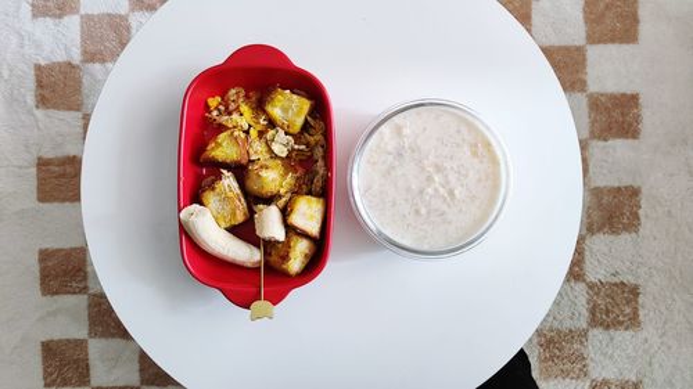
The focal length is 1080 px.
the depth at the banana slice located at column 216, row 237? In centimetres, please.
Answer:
About 95.4cm.
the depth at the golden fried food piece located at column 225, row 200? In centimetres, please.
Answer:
About 96.6cm.
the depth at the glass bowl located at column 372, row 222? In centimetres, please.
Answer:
About 96.1cm.
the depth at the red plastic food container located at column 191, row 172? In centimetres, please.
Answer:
About 98.1cm.
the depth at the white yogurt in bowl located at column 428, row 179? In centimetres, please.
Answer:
About 95.6cm.
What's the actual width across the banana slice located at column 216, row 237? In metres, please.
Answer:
About 0.024m.
